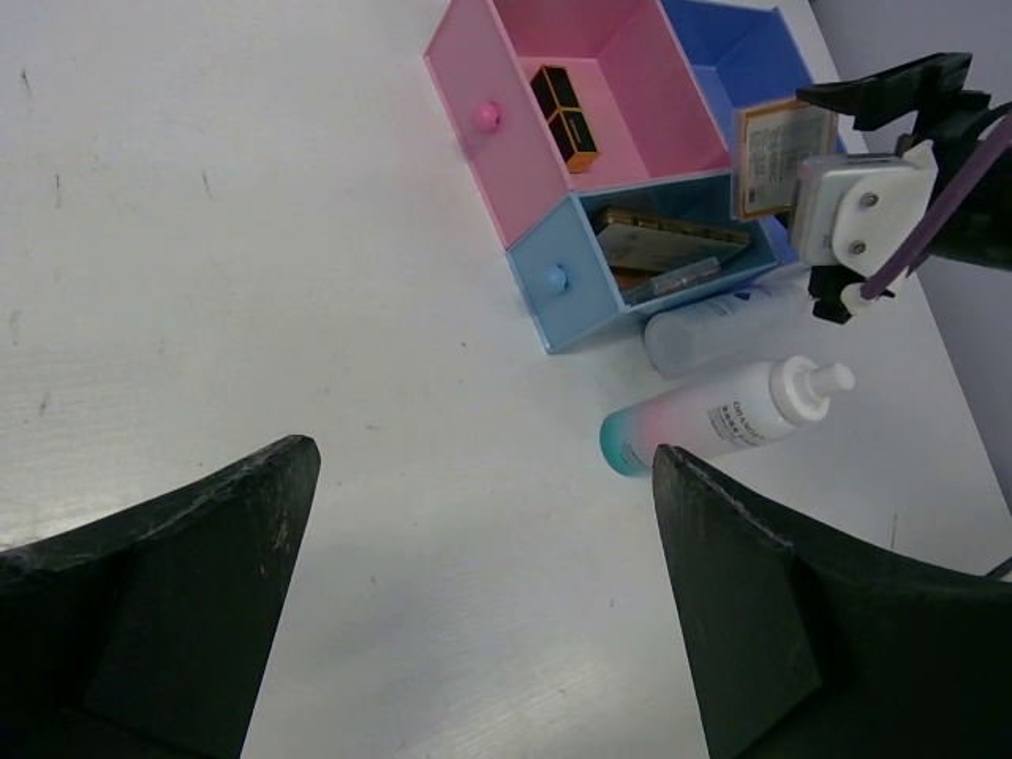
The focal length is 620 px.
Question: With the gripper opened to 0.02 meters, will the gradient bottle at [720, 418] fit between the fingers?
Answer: nope

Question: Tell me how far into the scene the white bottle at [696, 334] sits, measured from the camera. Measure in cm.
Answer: 41.5

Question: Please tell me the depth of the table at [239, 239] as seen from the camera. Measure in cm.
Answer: 32.1

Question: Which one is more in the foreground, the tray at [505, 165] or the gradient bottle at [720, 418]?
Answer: gradient bottle

